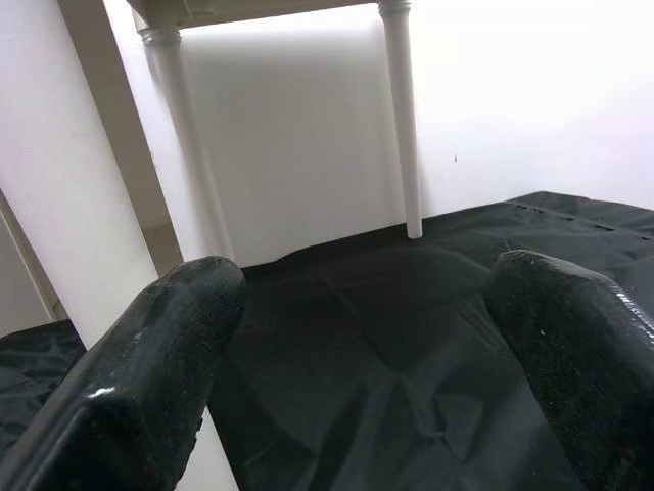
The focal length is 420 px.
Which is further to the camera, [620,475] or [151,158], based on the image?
[151,158]

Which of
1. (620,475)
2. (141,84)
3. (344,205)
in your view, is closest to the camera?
(620,475)

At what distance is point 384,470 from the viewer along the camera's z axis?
0.258 m

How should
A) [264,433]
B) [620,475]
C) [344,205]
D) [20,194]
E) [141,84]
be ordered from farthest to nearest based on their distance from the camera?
[344,205], [141,84], [264,433], [20,194], [620,475]

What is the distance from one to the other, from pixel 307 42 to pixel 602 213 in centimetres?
53.5

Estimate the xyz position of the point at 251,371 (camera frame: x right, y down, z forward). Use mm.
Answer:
(-70, 112, 365)

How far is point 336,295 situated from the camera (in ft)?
1.559

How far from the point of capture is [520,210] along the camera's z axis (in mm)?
727

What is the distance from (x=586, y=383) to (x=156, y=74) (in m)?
0.546

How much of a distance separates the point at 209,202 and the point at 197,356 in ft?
1.998

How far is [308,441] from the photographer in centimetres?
28.7

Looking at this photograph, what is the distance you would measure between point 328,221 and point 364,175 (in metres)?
0.104

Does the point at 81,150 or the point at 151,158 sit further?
the point at 151,158

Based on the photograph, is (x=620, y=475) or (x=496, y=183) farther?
(x=496, y=183)

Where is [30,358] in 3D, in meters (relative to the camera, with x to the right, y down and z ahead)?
(-0.325, 0.123, 0.445)

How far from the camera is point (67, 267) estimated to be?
0.149m

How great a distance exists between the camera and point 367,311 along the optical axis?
434mm

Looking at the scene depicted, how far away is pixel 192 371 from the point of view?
7.1cm

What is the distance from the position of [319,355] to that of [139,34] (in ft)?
1.344

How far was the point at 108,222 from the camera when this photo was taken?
153 mm

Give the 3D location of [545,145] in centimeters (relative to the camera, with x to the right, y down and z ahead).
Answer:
(43.7, -20.2, 84.5)

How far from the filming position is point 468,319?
1.307 ft

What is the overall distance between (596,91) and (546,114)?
107 millimetres
